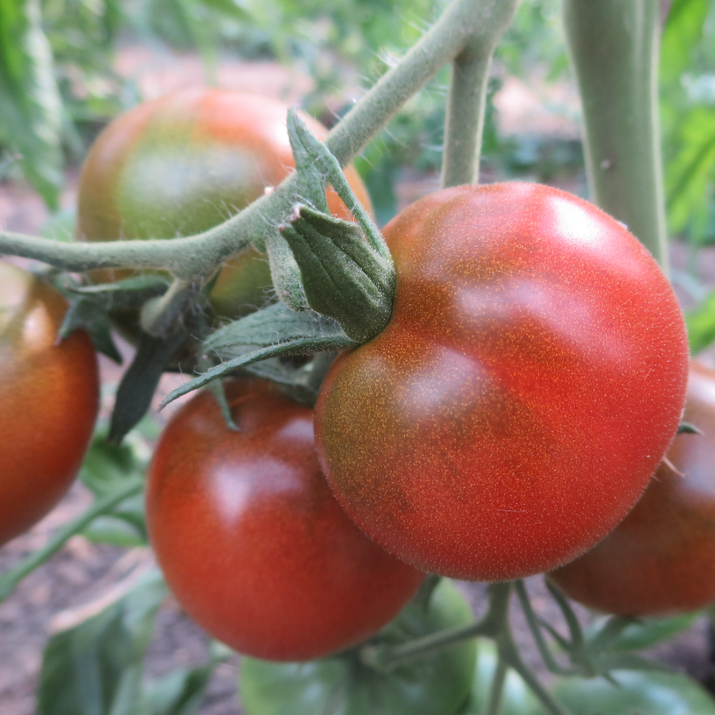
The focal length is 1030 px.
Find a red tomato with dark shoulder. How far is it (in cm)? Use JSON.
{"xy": [506, 384], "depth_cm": 15.2}
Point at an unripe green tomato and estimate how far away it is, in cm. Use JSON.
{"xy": [195, 180], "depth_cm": 20.1}
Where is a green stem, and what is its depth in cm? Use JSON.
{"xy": [441, 636], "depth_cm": 24.4}
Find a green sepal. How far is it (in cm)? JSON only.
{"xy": [267, 344], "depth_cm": 16.8}
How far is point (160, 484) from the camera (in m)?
0.21
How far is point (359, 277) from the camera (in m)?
0.15
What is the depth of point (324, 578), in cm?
19.9
